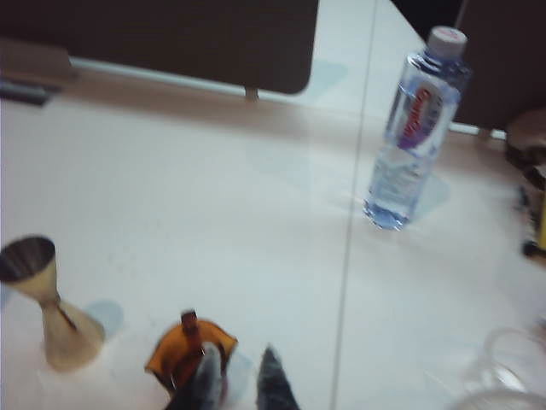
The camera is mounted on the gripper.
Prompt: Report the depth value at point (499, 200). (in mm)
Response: It's roughly 546 mm from the lens.

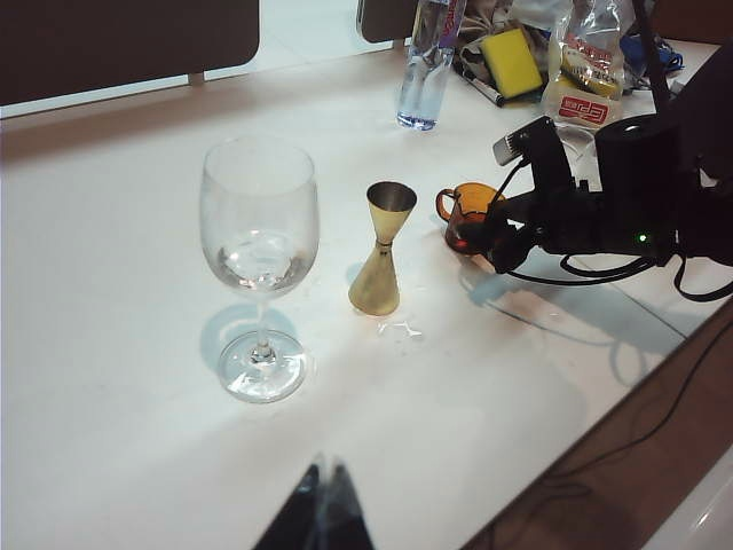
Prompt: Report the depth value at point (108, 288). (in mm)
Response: It's roughly 481 mm from the lens.

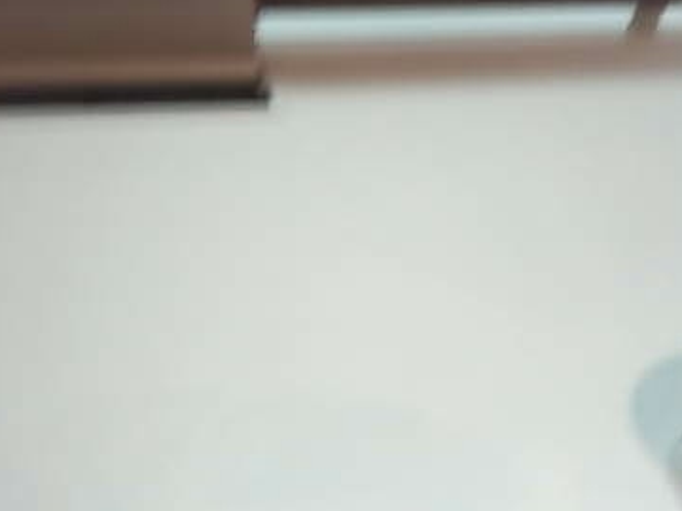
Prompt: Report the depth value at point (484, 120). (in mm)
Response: It's roughly 537 mm from the lens.

